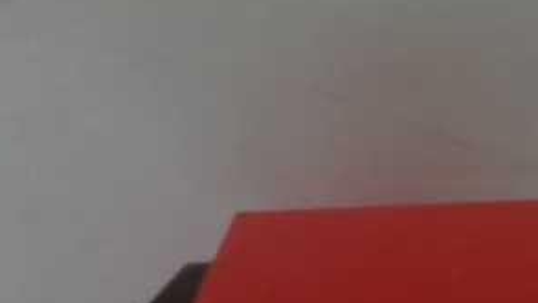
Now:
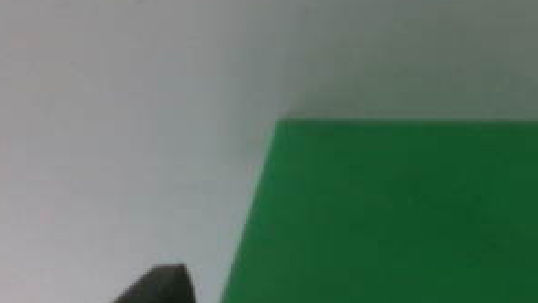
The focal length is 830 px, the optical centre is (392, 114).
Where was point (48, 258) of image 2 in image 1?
out of view
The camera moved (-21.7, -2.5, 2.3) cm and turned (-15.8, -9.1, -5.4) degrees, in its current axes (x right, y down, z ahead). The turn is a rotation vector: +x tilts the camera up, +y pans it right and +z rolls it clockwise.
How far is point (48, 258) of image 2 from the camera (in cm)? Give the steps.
In image 1: out of view, so can't triangulate
Depth by eye ~ 14.1 cm
